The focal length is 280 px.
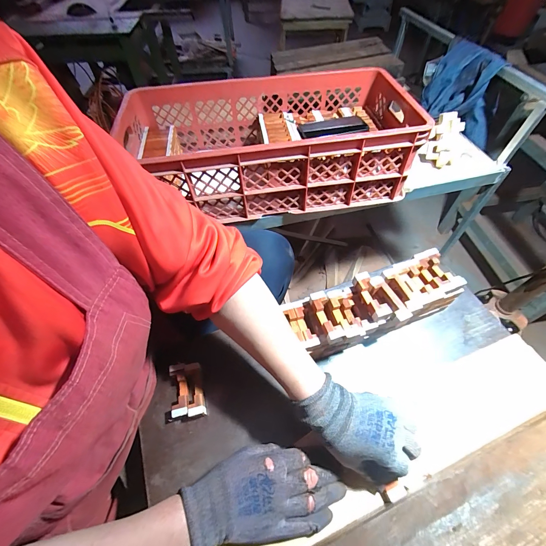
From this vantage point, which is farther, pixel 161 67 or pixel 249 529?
pixel 161 67

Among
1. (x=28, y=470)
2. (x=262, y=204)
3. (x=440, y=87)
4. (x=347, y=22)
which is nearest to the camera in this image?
(x=28, y=470)

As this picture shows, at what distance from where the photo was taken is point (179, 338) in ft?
1.67

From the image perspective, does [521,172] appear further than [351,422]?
Yes

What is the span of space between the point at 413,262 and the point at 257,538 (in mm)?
439

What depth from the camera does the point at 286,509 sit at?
0.33 m

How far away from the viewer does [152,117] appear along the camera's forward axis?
72.9cm

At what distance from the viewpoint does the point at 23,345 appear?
18.8 cm

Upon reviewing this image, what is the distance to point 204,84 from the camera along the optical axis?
68.3 cm

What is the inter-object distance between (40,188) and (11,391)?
14.0cm

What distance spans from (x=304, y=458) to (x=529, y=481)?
0.878 ft

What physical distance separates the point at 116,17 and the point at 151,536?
2290mm

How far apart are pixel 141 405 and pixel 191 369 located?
8.4 cm

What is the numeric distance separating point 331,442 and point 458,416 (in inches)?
9.94

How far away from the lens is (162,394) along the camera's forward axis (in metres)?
0.45

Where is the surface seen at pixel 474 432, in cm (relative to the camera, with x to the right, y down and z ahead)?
(30.5, 24.1, 42.9)

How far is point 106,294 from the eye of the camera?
0.786 feet

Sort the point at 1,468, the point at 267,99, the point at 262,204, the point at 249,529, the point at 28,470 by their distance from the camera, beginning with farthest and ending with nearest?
the point at 267,99, the point at 262,204, the point at 249,529, the point at 28,470, the point at 1,468

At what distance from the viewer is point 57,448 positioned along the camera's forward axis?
0.21 m

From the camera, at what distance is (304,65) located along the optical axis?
0.92 m

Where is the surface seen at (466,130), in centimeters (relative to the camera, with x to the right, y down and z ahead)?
(59.2, -43.6, 86.6)

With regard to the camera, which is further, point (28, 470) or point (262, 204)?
point (262, 204)

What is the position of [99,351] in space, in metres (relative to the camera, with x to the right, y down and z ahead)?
(-0.139, 0.063, 0.228)
